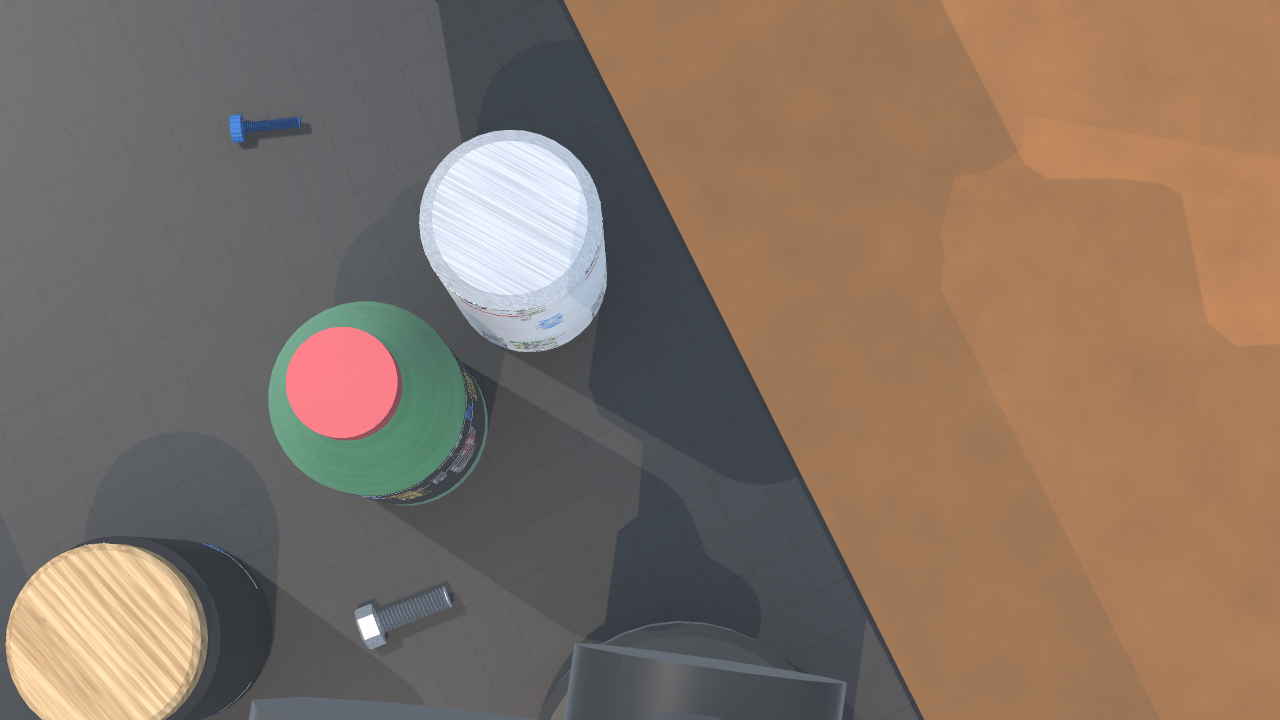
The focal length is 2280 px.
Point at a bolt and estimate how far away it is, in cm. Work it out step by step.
Position in the image: (258, 126)
Edges: (230, 129), (300, 120)
Size in the image = sqrt((300 - 230)^2 + (129 - 120)^2) = 71 px
Real size ≈ 2.4 cm
Distance = focal length * real size / size in the image = 2280 * 2.4 / 71 = 77.1 cm
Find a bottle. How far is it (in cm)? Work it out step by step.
Position in the image: (377, 405)
Edges: (301, 470), (449, 348)
Size in the image = sqrt((449 - 301)^2 + (470 - 348)^2) = 192 px
Real size ≈ 5.5 cm
Distance = focal length * real size / size in the image = 2280 * 5.5 / 192 = 65.3 cm
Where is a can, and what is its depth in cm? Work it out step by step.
Position in the image: (517, 238)
Edges: (424, 250), (603, 232)
Size in the image = sqrt((603 - 424)^2 + (250 - 232)^2) = 180 px
Real size ≈ 5.2 cm
Distance = focal length * real size / size in the image = 2280 * 5.2 / 180 = 65.9 cm
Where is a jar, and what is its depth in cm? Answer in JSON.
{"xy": [138, 631], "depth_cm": 65.6}
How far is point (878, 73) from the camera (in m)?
1.52
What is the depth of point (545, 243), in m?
0.66
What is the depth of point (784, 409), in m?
1.50
